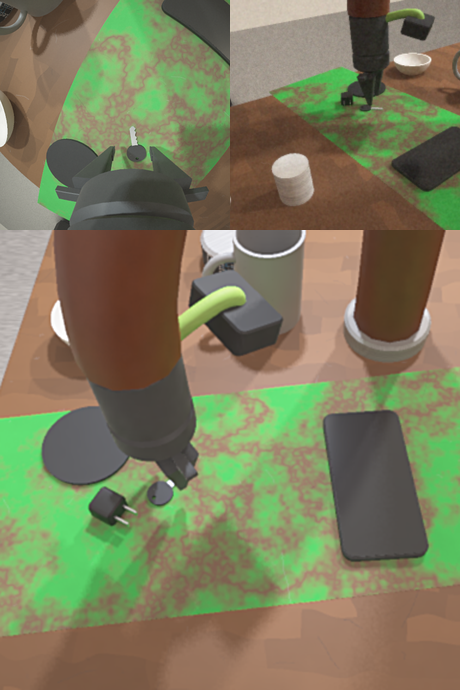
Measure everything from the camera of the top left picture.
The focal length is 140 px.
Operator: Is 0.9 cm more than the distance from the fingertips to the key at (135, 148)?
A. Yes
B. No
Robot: B
